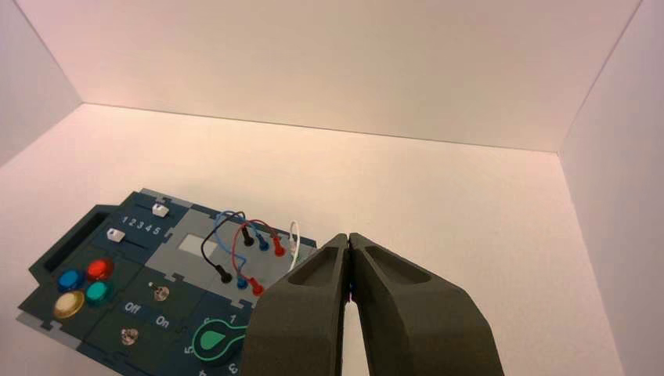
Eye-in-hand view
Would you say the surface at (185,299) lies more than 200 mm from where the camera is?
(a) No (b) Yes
(b)
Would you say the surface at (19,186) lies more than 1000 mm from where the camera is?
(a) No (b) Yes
(a)
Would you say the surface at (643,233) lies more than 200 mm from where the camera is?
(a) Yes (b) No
(a)
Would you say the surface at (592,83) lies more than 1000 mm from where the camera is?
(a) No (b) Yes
(a)
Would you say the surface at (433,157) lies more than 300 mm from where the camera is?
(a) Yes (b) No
(a)
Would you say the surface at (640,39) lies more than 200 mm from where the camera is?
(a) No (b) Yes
(b)
